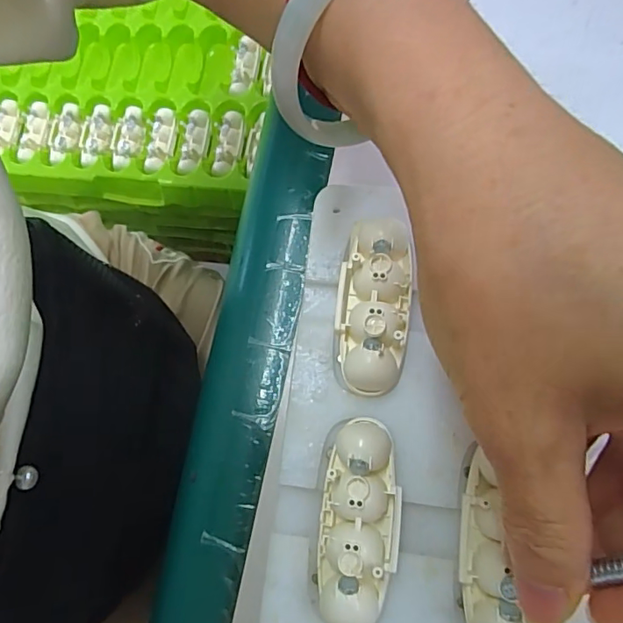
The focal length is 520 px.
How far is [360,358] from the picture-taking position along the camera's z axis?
6.85 inches

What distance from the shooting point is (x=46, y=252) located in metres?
0.279

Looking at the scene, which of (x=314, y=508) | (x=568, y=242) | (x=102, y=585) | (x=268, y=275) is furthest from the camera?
(x=102, y=585)

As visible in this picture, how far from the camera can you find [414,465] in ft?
0.568

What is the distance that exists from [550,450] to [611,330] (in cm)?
3.0

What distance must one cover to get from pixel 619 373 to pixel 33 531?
1.060 feet

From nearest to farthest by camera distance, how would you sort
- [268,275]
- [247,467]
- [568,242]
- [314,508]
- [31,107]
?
[568,242]
[314,508]
[247,467]
[268,275]
[31,107]

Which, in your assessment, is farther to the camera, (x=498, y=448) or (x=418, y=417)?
(x=418, y=417)

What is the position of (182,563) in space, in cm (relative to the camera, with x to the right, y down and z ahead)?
(-4.8, 9.4, 19.0)

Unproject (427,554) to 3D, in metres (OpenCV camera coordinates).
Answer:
(0.038, 0.078, 0.166)

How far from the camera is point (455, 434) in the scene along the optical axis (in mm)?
174

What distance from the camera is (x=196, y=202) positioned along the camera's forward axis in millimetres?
438

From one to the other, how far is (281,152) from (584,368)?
0.171 meters

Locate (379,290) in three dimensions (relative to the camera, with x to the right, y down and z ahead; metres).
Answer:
(0.023, -0.007, 0.179)

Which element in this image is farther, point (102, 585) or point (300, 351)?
point (102, 585)

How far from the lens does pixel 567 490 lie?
11.2 centimetres

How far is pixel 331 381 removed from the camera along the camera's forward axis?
184 millimetres

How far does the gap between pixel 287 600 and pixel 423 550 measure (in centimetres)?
4.7

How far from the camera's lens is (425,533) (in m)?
0.169

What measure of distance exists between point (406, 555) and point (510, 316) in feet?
0.338

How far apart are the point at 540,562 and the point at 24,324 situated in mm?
184

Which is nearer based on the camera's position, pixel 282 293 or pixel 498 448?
pixel 498 448

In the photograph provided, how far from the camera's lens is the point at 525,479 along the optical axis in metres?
0.111
